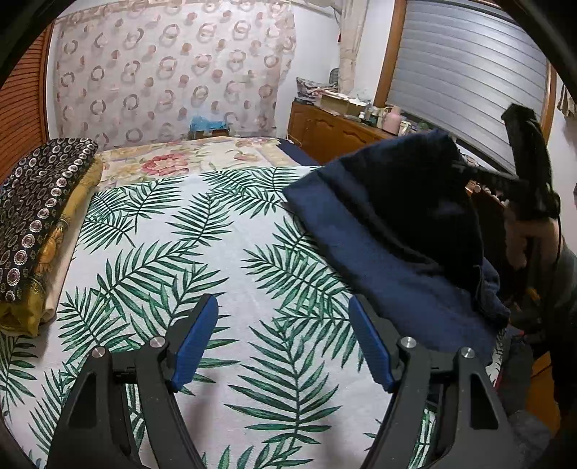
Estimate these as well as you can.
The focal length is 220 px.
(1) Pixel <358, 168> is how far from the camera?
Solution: 28.4 centimeters
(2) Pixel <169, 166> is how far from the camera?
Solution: 94.8 centimeters
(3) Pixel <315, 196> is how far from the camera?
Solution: 30.4 centimeters
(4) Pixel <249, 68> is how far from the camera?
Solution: 155.9 centimeters
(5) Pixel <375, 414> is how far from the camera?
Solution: 12.6 centimeters
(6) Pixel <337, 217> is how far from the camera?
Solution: 28.5 centimeters
